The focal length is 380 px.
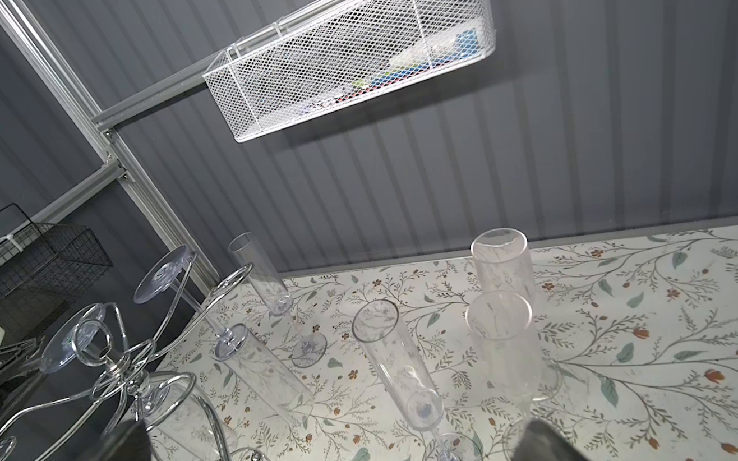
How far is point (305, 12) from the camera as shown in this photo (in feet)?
1.800

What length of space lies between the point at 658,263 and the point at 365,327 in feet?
1.542

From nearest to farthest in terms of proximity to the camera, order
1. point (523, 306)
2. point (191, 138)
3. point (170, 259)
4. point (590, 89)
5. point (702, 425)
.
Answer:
point (523, 306)
point (170, 259)
point (702, 425)
point (590, 89)
point (191, 138)

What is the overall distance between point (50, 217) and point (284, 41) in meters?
0.593

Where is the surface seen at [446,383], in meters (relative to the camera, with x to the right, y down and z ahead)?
(0.104, 0.203, 0.547)

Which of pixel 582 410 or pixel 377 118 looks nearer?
pixel 582 410

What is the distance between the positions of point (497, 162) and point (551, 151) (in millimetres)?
79

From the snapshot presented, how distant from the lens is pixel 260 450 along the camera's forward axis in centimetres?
56.7

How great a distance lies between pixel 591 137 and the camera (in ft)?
1.937

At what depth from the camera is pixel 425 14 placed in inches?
17.14

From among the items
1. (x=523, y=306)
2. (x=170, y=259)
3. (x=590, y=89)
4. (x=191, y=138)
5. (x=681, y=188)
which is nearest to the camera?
(x=523, y=306)

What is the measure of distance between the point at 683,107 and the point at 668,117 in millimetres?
18

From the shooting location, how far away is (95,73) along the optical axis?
0.730m

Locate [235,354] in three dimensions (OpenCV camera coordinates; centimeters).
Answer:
(-15.2, 13.0, 41.1)

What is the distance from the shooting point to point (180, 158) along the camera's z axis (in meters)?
0.811

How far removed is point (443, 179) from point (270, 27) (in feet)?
1.224

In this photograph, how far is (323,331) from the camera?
28.09 inches

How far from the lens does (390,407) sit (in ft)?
1.800

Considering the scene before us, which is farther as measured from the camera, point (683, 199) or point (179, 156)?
point (179, 156)

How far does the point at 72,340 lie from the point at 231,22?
50.3 cm

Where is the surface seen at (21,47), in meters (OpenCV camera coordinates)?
(-0.699, -0.343, 0.685)

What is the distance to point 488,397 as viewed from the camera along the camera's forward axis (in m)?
0.510

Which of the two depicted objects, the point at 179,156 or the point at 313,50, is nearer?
the point at 313,50
